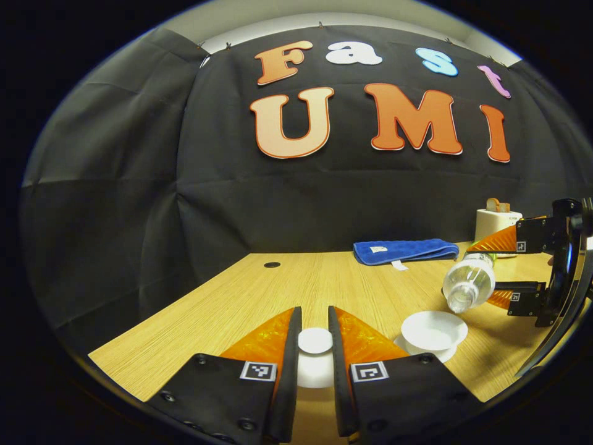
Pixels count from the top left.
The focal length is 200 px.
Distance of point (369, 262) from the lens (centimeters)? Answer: Approximately 57.9 cm.
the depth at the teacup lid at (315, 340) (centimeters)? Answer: Around 9.6 cm.
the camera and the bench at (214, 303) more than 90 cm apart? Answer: No.
